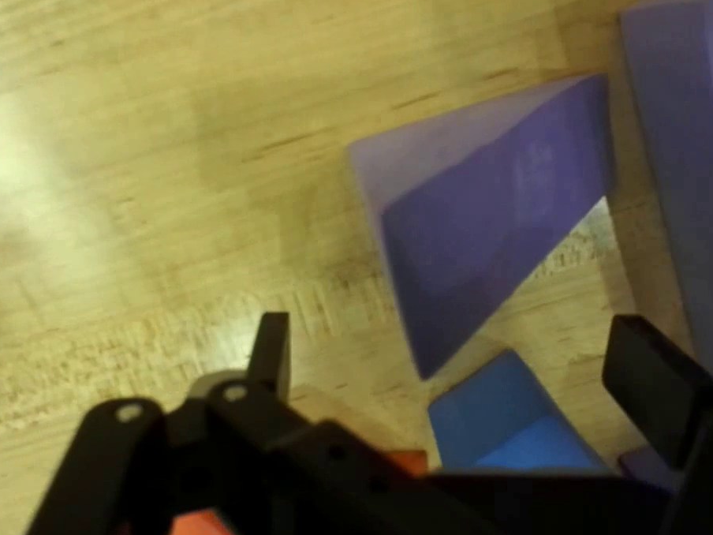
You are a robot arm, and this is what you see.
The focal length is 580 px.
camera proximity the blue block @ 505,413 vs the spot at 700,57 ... the spot at 700,57
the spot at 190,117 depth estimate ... 164 mm
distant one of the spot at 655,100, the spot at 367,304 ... the spot at 367,304
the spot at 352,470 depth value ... 85 mm
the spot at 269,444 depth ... 94 mm
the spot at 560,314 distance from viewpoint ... 196 mm
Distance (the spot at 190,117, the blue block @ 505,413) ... 129 mm
